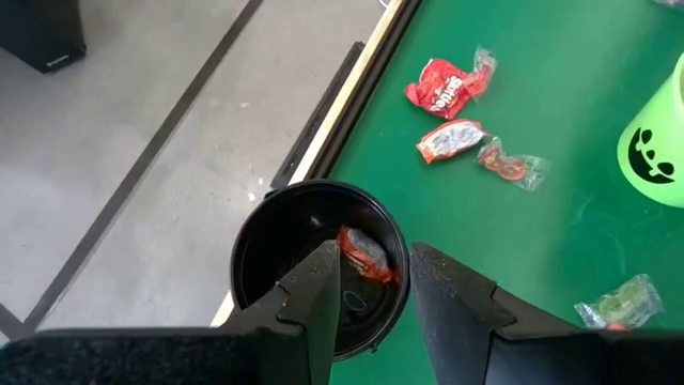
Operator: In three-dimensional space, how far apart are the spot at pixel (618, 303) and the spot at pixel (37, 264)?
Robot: Roughly 1.93 m
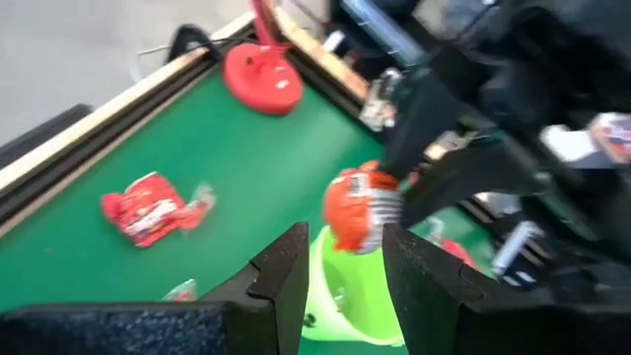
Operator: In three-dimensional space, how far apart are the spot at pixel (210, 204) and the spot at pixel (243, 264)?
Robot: Roughly 0.09 m
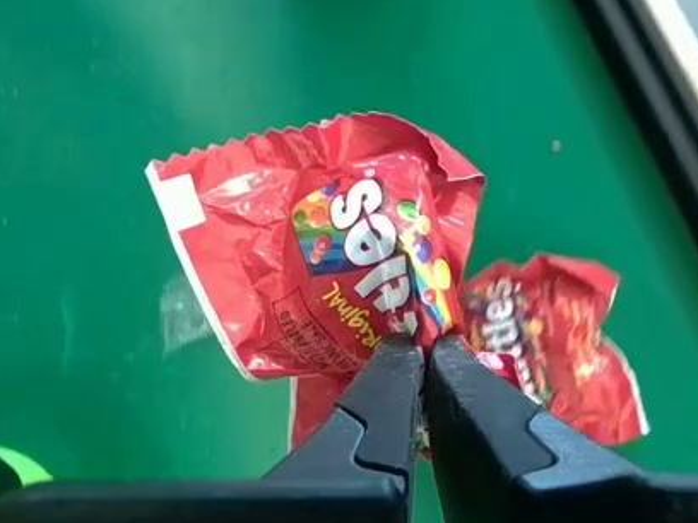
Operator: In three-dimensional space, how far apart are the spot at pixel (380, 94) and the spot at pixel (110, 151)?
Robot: Roughly 0.14 m
